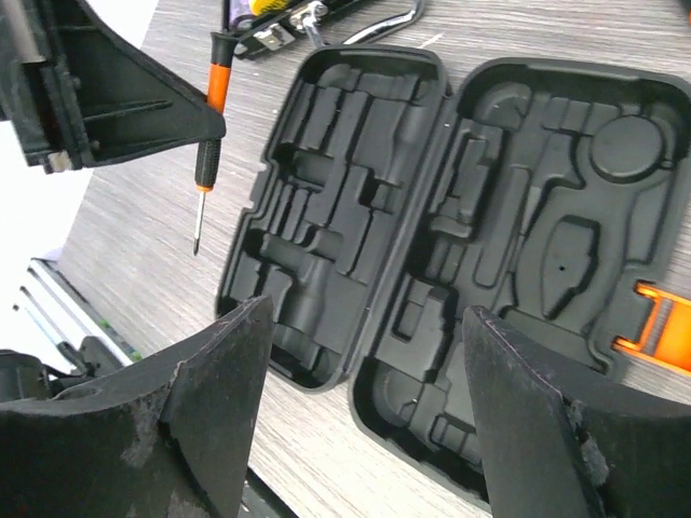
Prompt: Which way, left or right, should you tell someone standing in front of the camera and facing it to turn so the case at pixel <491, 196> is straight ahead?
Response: left

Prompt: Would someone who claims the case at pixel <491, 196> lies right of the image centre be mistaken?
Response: no

